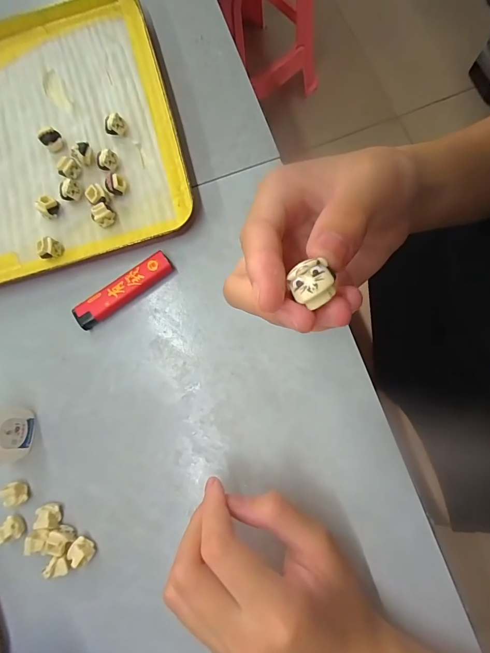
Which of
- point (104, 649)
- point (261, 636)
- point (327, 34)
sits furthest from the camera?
point (327, 34)

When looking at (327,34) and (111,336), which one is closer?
(111,336)

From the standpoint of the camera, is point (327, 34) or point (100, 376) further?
point (327, 34)

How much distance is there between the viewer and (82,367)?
25.9 centimetres

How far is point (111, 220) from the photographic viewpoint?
0.273 meters

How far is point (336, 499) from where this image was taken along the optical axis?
22.8cm

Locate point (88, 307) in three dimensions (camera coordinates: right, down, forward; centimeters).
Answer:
(-11.4, -1.4, 25.5)

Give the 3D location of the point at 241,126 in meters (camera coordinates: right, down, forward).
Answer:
(-0.003, -0.165, 0.291)

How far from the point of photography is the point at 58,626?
223 mm

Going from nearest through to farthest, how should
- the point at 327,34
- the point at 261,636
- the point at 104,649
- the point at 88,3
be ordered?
the point at 261,636 → the point at 104,649 → the point at 88,3 → the point at 327,34

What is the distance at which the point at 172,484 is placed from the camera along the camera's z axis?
23.9cm

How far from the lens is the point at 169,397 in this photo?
0.251 meters

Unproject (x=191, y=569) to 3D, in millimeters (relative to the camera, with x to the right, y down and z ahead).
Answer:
(-24, 112, 162)

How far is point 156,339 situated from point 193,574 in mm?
149

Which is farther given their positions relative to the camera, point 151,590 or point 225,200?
point 225,200

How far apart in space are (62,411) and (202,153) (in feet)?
0.738

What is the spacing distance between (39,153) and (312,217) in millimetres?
254

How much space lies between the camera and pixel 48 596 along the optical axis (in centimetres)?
22.7

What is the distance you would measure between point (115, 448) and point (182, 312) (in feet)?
0.352

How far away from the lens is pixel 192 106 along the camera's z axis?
0.969 feet

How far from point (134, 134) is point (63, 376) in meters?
0.202

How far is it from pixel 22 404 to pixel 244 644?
20.6 cm

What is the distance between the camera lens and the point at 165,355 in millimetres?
257
